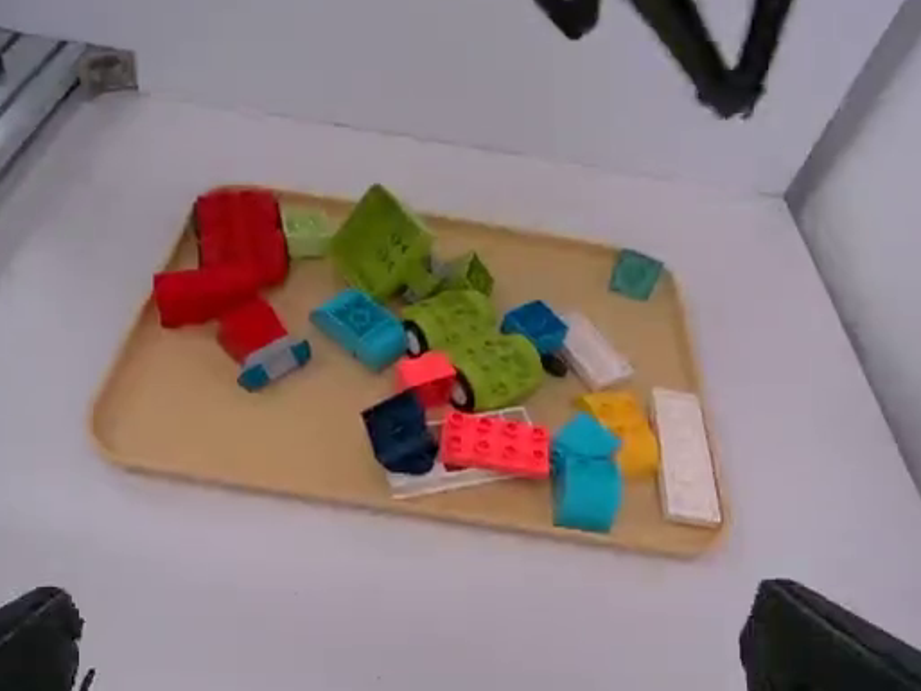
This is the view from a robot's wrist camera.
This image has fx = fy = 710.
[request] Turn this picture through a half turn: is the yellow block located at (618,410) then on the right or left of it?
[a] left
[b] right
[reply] a
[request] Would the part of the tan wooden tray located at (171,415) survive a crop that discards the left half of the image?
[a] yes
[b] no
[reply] b
